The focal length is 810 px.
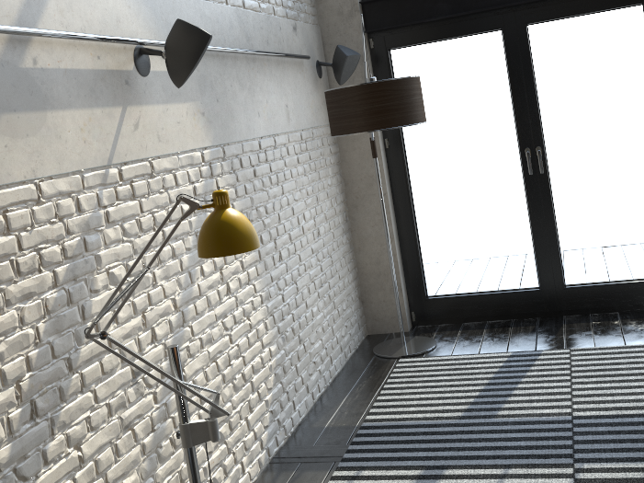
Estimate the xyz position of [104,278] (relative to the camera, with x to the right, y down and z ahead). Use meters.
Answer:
(-0.84, 0.14, 3.13)

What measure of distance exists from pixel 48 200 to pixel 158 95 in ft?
3.29

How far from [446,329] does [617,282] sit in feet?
4.34

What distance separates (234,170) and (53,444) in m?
2.02

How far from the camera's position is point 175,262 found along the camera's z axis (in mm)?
3692

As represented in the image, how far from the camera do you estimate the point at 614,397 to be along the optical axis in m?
4.65

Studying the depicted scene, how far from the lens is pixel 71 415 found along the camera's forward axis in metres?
2.87

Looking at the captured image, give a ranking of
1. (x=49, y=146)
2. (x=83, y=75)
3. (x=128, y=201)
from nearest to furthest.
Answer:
(x=49, y=146)
(x=83, y=75)
(x=128, y=201)

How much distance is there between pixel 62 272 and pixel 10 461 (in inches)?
25.4

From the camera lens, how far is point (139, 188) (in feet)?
11.2

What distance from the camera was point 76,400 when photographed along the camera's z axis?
2.91m

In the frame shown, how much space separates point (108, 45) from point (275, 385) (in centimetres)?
224

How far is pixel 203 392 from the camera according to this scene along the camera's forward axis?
384cm

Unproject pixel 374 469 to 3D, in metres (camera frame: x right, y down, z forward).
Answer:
(0.26, 1.13, 4.22)

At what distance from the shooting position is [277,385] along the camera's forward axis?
15.6 feet

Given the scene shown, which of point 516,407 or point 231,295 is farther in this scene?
point 516,407

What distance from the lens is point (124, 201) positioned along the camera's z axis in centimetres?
333

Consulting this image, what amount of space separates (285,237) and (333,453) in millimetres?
1315

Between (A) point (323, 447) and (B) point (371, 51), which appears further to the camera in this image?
(B) point (371, 51)

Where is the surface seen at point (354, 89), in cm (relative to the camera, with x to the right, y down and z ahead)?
(18, -83, 439)

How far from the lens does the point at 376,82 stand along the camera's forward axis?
4.36 metres

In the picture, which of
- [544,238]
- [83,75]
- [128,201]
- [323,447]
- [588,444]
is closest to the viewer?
[83,75]

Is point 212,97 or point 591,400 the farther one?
point 591,400
